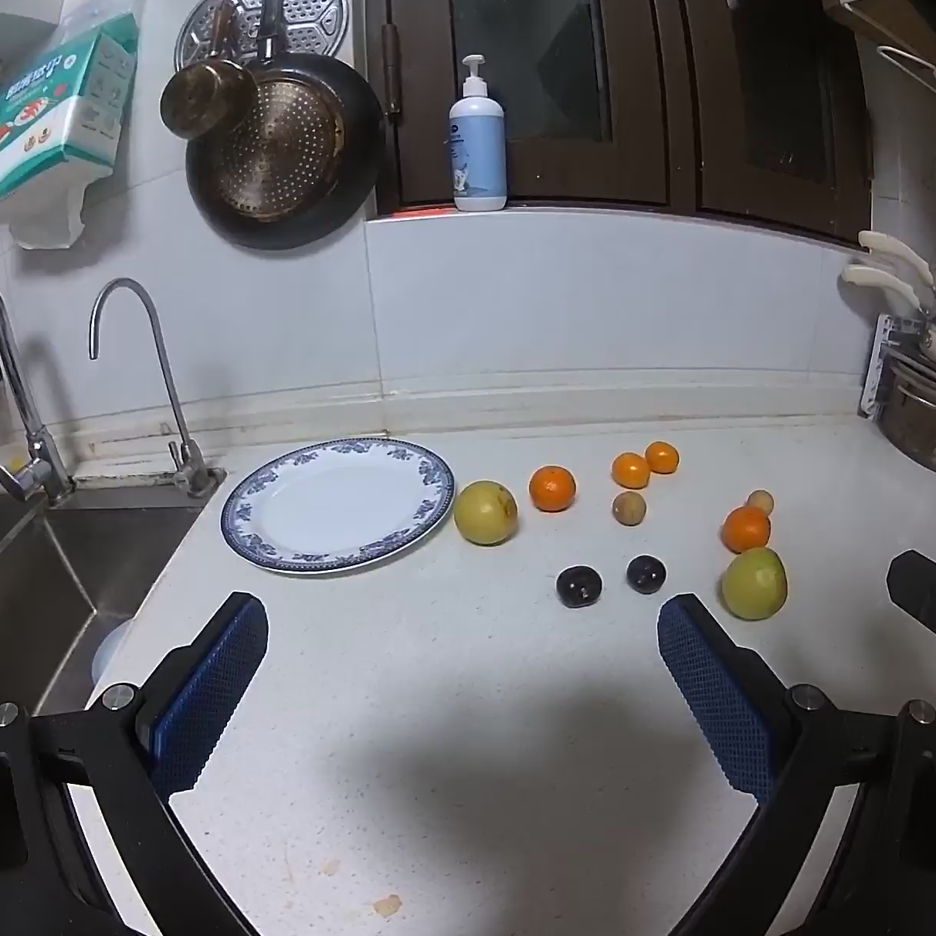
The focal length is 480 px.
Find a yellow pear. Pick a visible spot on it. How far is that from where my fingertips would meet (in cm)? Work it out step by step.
Where the fingertips would meet: pixel (462, 585), depth ≈ 13.1 cm
Yellow pear: pixel (486, 513), depth ≈ 34.7 cm
Forward = object depth − fingertip depth = 34.7 − 13.1 = 21.6 cm
Right of the fingertips ≈ 1.7 cm
Down from the fingertips ≈ 0.4 cm
Straight-line distance = √(forward² + right² + down²) = √(21.6² + 1.7² + 0.4²) = 21.7 cm
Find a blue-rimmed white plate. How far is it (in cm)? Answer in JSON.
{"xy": [252, 513], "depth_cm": 40.7}
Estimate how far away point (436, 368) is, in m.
0.53
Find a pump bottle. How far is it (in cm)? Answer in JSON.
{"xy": [478, 139], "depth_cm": 41.2}
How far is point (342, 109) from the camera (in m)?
0.35
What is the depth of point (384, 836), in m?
0.17
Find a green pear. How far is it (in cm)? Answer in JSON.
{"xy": [754, 583], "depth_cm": 25.5}
